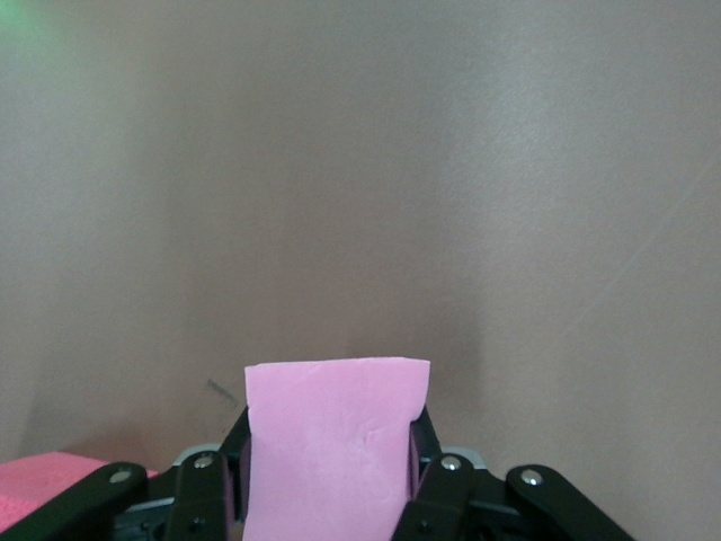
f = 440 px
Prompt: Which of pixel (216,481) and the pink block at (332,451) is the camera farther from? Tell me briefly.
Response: The pink block at (332,451), by depth.

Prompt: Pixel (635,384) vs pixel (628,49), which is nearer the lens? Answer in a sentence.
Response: I'd say pixel (635,384).

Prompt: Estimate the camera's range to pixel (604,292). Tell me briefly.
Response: Somewhere near 20.2 cm.

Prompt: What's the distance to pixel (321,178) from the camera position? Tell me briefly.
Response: Maybe 23.4 cm.

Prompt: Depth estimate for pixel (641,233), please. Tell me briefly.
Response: About 20.5 cm.

